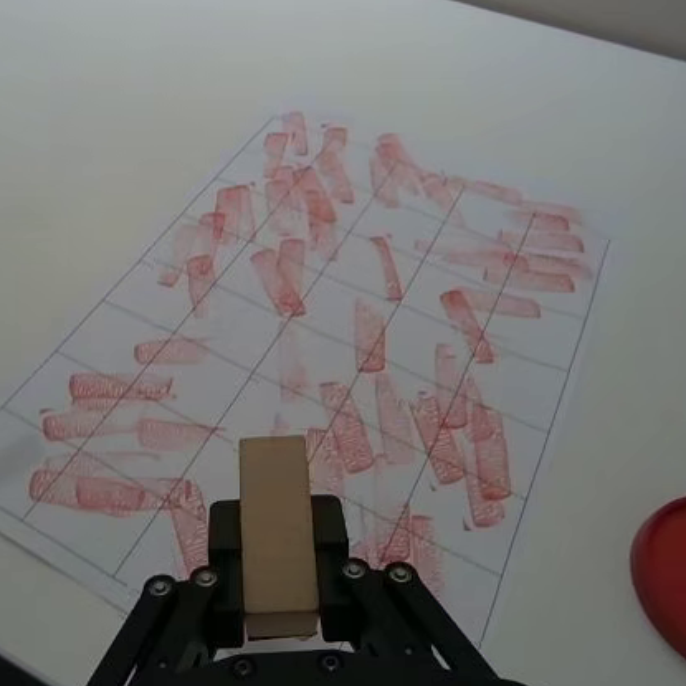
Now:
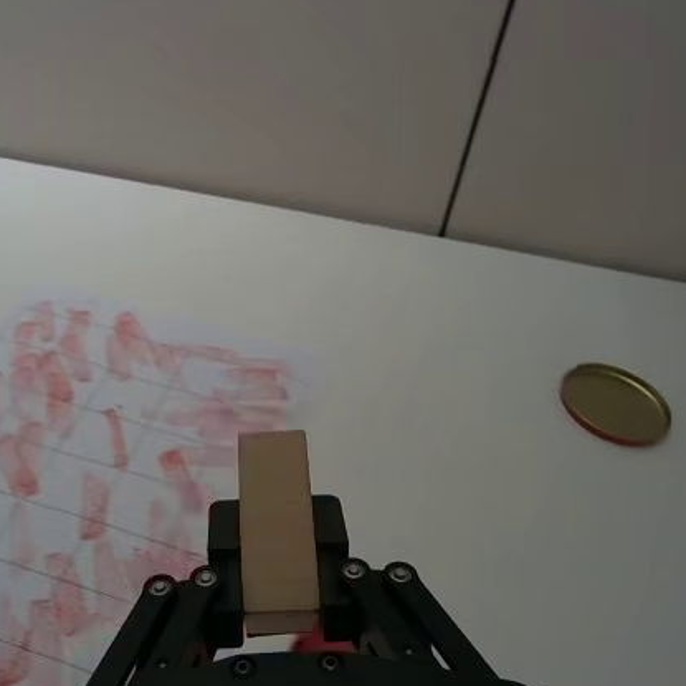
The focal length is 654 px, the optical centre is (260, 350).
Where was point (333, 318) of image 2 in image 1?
[634, 168]
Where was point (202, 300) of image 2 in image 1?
[475, 130]
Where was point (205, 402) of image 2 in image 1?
[488, 243]
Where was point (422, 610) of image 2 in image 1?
on the gripper
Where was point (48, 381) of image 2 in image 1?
[307, 198]
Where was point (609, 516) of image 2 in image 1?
out of view
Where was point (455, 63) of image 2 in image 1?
out of view
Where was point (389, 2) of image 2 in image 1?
out of view
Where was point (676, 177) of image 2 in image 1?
out of view
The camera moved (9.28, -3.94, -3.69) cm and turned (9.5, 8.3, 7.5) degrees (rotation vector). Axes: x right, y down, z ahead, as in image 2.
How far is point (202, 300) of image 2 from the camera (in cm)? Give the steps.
Match in image 1: (475, 130)
Lens distortion: small
With the camera's turn undone = (475, 130) rotated by (-9.5, -8.3, -7.5) degrees = (346, 232)
Parallax in x = 346 - 202 = 144 px
Pixels from centre = 346 - 260 = 86 px
Depth = (focal length * move right - pixels from centre * move ahead) / parallax = (654 * 9.28 - 86 * (-3.69)) / 144 = (6069.12 - (-317.34)) / 144 = 6386.46 / 144 = 44.4 cm
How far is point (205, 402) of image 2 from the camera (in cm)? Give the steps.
Match in image 1: (488, 243)
Lens distortion: small
With the camera's turn undone = (488, 243) rotated by (-9.5, -8.3, -7.5) degrees = (376, 333)
Parallax in x = 376 - 205 = 171 px
Pixels from centre = 376 - 260 = 116 px
Depth = (focal length * move right - pixels from centre * move ahead) / parallax = (654 * 9.28 - 116 * (-3.69)) / 171 = (6069.12 - (-428.04)) / 171 = 6497.16 / 171 = 38.0 cm
